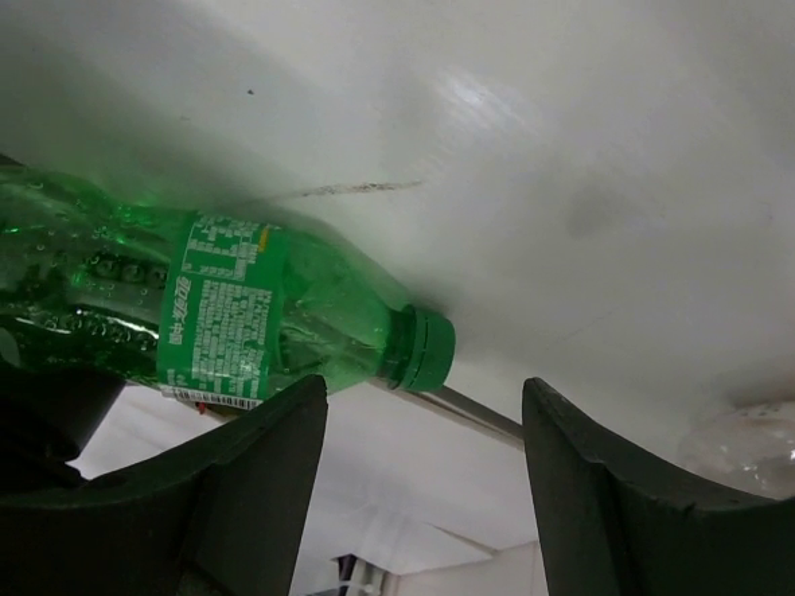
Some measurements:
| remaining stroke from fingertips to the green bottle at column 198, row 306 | 0.021 metres |
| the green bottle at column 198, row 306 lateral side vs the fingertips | left |
